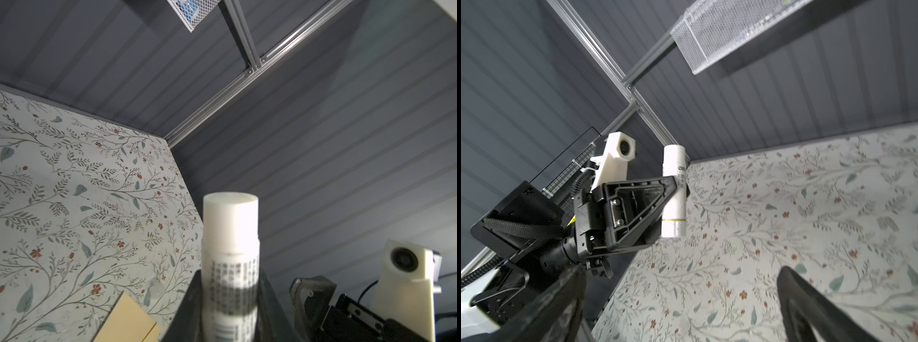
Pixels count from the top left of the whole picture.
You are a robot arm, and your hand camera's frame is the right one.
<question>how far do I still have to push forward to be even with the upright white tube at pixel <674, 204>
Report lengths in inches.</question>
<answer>3.7 inches</answer>
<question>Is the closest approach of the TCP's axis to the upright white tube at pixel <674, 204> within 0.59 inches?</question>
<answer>no</answer>
